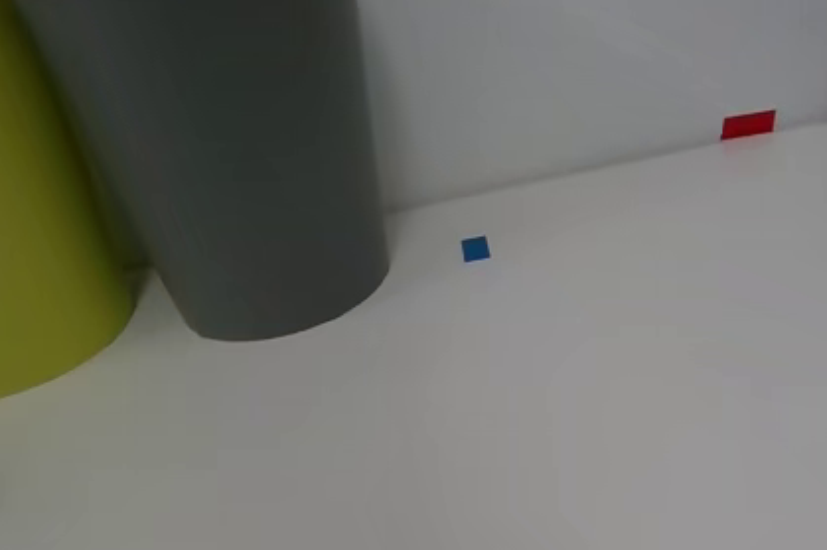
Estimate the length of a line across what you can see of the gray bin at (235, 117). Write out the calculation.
Real size ≈ 17.5 cm
Edge pixels: (98, 167), (366, 111)
Size in the image = sqrt((366 - 98)^2 + (167 - 111)^2) = 274 px
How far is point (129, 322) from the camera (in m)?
0.601
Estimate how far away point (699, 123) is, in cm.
61.8
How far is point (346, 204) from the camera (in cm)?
50.3
